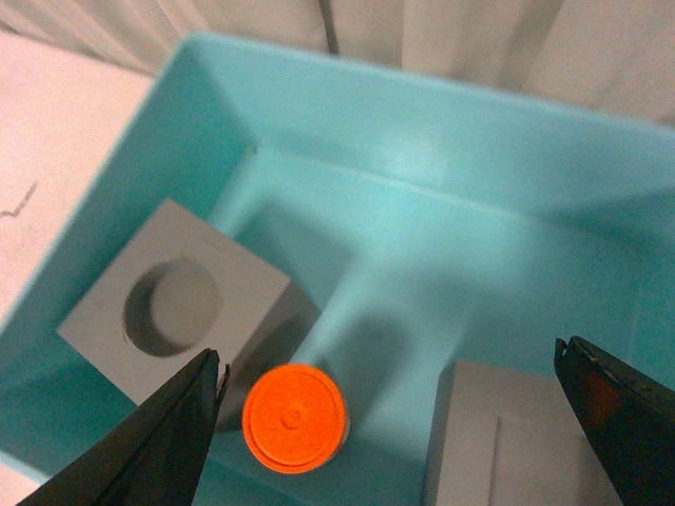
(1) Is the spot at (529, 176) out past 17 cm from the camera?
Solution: yep
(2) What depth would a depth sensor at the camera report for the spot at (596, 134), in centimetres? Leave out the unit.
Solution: 20.4
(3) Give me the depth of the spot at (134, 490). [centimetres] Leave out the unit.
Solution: 6.6
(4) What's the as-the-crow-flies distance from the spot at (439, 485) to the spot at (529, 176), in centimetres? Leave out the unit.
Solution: 17.8
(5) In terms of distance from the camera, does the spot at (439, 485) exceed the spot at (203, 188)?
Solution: nope
